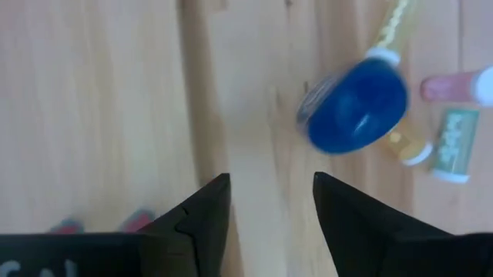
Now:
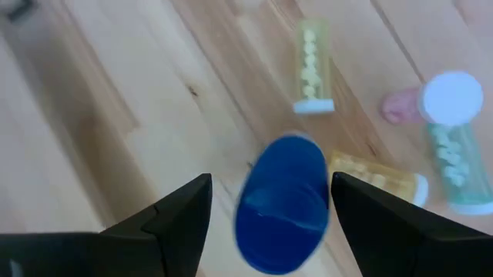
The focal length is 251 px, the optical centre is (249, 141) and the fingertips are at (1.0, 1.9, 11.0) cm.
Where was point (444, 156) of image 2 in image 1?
[446, 138]
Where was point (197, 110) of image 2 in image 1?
[285, 19]
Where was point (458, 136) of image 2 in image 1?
[463, 127]
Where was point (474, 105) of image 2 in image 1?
out of view
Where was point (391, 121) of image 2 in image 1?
[425, 98]
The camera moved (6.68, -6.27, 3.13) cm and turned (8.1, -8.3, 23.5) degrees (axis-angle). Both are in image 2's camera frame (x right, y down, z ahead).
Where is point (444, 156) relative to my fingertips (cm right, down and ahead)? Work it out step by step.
In image 1: (446, 138)
Lens distortion: small
With the camera's turn undone = (446, 138) rotated by (-8.1, 8.3, -23.5) degrees = (495, 79)
Shift in y = 79 − 156 = -77 px
Pixels from centre = 79 − 141 = -62 px
Depth = (focal length × move down − pixels from centre × move ahead) ÷ shift = (251 × (-6.27) − (-62) × 3.13) ÷ (-77) = (-1573.77 − (-194.06)) ÷ (-77) = -1379.71 ÷ (-77) = 17.9 cm
Right of the camera ≈ 14.2 cm
Down from the camera ≈ 1.1 cm
From the fingertips = (right, down, depth) − fingertips = (14.2, 1.1, 17.9) − (1.0, 1.9, 11.0) = (13.2, -0.8, 6.9) cm
Between the fingers? no
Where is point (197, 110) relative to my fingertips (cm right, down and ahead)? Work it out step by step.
In image 1: (285, 19)
Lens distortion: small
With the camera's turn undone = (285, 19) rotated by (-8.1, 8.3, -23.5) degrees = (276, 47)
Shift in x = 276 − 197 = 79 px
Pixels from centre = 276 − 249 = 27 px
Depth = (focal length × move right − pixels from centre × move ahead) ÷ shift = (251 × 6.68 − 27 × 3.13) ÷ 79 = (1676.68 − 84.51) ÷ 79 = 1592.17 ÷ 79 = 20.2 cm
Right of the camera = (x − centre x) × depth ÷ focal length = (197 − 249) × 20.2 ÷ 251 = -4.2 cm
Down from the camera = (y − centre y) × depth ÷ focal length = (110 − 141) × 20.2 ÷ 251 = -2.5 cm
From the fingertips = (right, down, depth) − fingertips = (-4.2, -2.5, 20.2) − (1.0, 1.9, 11.0) = (-5.2, -4.4, 9.2) cm
Between the fingers? no
